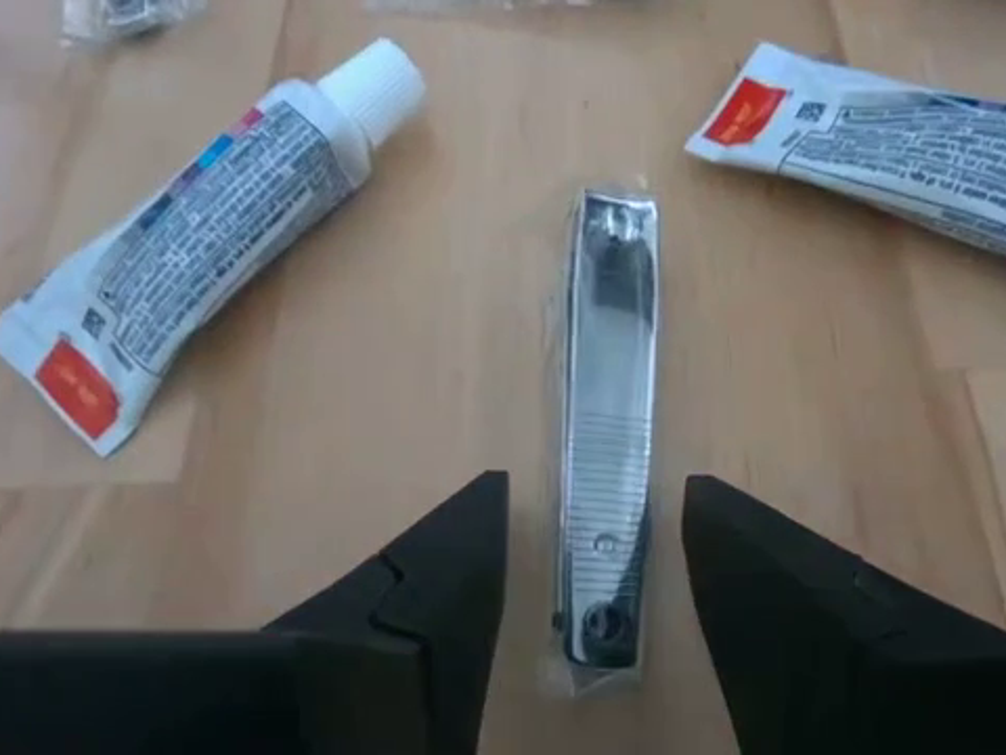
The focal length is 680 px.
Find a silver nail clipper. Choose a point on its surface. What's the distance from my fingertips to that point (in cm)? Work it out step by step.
Where the fingertips would meet: pixel (611, 497), depth ~ 10.9 cm
Silver nail clipper: pixel (606, 399), depth ~ 11.4 cm
Forward = object depth - fingertip depth = 11.4 - 10.9 = 0.5 cm
Right of the fingertips ~ 0.0 cm
Down from the fingertips ~ -1.6 cm
Total distance = sqrt(forward**2 + right**2 + down**2) = sqrt(0.5**2 + 0.0**2 + (-1.6)**2) = 1.7 cm
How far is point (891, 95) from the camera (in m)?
0.13
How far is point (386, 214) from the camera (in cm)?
14.6
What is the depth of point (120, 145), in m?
0.17
